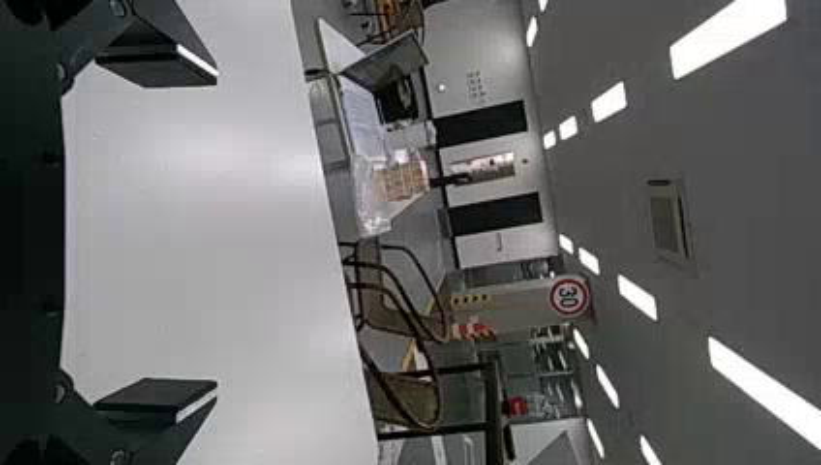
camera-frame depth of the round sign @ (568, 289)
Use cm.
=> 475.8
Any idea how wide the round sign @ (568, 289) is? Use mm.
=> 428
